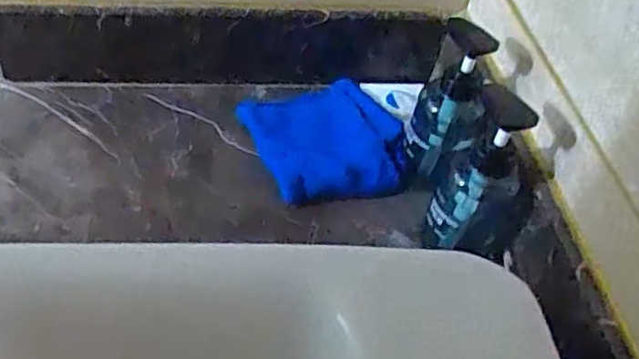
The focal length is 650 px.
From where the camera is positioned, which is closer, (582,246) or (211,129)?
(582,246)

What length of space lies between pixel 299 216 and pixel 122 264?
0.22 metres

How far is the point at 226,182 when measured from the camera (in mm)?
673

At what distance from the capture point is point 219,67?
76.9 cm

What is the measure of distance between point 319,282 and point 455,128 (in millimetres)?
248

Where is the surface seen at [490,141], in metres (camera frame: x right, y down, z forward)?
(0.140, -0.032, 0.570)

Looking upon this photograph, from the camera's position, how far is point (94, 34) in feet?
2.28

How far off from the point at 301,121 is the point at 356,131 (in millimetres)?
64

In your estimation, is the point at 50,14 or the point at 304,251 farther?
the point at 50,14

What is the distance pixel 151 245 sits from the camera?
19.31 inches

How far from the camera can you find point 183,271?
0.48 meters

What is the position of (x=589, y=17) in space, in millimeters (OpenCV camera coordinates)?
(209, -128, 542)

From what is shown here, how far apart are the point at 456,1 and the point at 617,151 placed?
12.20 inches

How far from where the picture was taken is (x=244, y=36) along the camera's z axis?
2.460 feet

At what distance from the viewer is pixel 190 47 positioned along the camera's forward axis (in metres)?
0.74

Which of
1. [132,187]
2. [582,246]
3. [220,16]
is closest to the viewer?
[582,246]

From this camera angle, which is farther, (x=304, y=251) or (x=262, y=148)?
(x=262, y=148)

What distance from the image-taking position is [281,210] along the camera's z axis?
2.167 ft

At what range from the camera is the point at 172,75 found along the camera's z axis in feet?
2.48

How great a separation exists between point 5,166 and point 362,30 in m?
0.42

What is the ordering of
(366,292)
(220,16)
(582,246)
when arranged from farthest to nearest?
(220,16)
(582,246)
(366,292)

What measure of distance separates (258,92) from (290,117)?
3.69 inches

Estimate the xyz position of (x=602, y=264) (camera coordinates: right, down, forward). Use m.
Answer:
(0.204, 0.061, 0.519)
